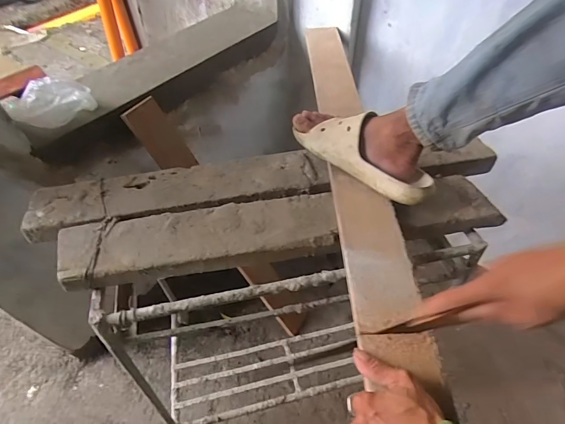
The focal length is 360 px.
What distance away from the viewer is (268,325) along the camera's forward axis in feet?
4.079

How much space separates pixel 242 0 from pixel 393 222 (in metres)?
0.937

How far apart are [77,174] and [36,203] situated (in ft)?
0.697

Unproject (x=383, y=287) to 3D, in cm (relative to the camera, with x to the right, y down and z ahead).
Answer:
(13.4, 10.1, 48.5)

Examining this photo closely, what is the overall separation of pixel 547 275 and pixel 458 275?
0.317m

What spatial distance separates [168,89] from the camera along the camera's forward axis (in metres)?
0.896

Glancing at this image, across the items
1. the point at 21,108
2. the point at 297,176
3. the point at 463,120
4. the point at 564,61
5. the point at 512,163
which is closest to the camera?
the point at 564,61

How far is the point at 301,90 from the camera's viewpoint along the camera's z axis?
125.6cm

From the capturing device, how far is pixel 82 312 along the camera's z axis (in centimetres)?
95.2

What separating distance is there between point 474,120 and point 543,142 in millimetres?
606

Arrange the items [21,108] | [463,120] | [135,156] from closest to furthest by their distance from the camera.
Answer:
[463,120]
[21,108]
[135,156]

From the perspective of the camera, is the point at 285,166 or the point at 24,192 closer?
the point at 285,166

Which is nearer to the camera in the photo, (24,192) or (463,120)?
(463,120)

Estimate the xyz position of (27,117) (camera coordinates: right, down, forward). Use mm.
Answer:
(-517, -191, 738)

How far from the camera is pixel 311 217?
59.5cm

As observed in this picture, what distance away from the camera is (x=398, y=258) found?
20.39 inches

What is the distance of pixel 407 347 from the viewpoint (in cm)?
43.1

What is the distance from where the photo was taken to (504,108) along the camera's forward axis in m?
0.459

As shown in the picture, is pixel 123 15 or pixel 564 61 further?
pixel 123 15

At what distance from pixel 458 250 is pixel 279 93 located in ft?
2.734

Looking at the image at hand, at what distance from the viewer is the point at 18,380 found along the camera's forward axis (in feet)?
3.736

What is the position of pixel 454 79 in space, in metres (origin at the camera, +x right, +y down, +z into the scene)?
(0.226, -0.175, 0.480)

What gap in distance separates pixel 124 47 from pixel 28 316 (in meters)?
1.430
